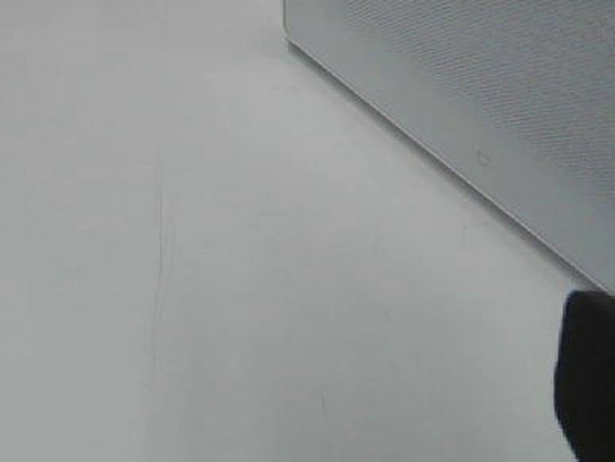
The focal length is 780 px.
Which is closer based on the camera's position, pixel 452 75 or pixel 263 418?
pixel 263 418

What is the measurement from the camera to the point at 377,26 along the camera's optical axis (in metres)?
0.456

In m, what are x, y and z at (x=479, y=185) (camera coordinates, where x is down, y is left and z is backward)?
(-0.027, -0.100, -0.462)

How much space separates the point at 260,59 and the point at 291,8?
0.148ft

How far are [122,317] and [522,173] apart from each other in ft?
0.748

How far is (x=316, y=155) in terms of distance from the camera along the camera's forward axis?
49.2 cm

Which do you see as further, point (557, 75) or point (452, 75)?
point (452, 75)

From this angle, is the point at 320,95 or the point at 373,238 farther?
the point at 320,95

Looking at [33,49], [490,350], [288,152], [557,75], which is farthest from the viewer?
[33,49]

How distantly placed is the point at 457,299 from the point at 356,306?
0.054m

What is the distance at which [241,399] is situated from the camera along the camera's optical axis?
1.304ft

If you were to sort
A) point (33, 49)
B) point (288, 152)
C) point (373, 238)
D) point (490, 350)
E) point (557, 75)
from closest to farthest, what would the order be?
point (557, 75) → point (490, 350) → point (373, 238) → point (288, 152) → point (33, 49)

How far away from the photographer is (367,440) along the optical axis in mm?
386

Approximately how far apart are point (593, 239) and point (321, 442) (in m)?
0.169

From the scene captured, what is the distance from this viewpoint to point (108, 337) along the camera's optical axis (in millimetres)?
417

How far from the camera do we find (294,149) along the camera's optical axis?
496 millimetres

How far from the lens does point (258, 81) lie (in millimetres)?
533

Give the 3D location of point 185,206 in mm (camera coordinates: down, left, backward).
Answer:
(-15, 74, -469)

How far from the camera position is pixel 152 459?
14.93 inches

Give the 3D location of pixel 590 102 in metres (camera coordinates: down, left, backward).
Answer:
(-0.058, -0.126, -0.357)

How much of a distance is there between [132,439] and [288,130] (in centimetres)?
21.8

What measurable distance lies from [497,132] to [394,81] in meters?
0.080

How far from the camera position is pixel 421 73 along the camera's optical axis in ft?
1.466
